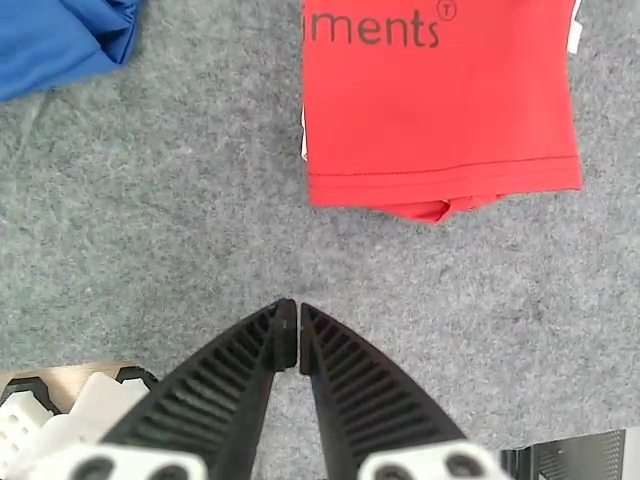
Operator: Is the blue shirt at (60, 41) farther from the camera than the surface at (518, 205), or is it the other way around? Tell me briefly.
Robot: The surface at (518, 205) is the more distant one.
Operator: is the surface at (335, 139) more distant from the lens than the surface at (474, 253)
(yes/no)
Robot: no
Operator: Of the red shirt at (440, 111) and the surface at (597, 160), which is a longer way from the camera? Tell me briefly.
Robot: The surface at (597, 160), by depth.
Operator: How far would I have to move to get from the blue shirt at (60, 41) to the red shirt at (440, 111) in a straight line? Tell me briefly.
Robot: It's about 17.8cm.
